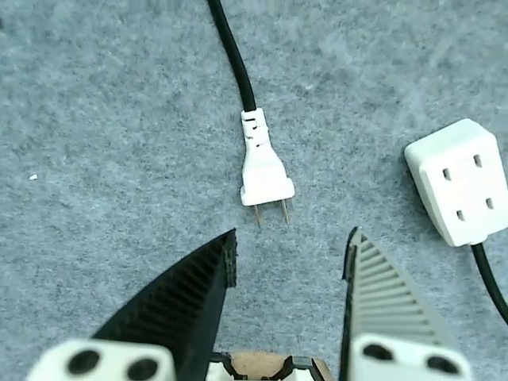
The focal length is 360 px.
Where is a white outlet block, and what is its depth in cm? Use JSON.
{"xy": [462, 182], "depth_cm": 14.1}
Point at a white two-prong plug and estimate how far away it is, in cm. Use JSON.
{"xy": [266, 167], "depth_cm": 15.3}
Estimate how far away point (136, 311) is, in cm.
9.0
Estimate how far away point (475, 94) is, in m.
0.146
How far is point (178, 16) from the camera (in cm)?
13.5
